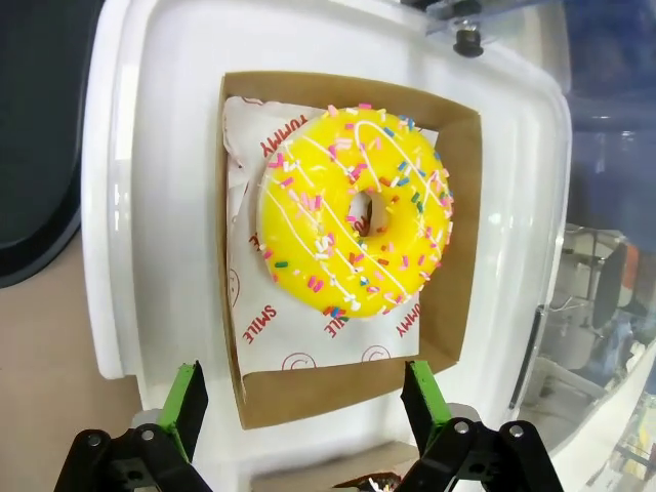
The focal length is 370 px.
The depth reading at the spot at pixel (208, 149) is 15 cm.
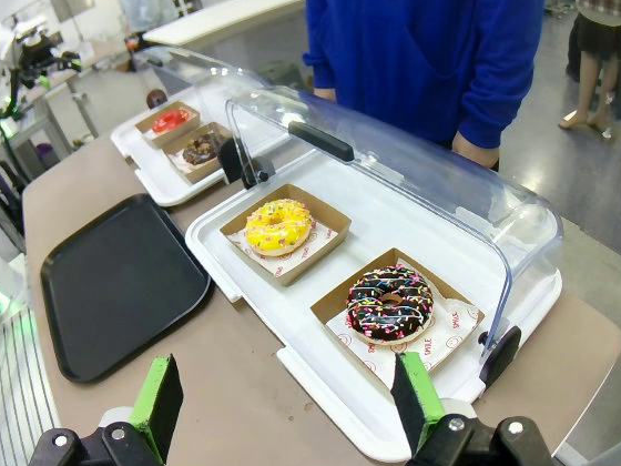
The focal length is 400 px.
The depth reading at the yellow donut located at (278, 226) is 54 cm.
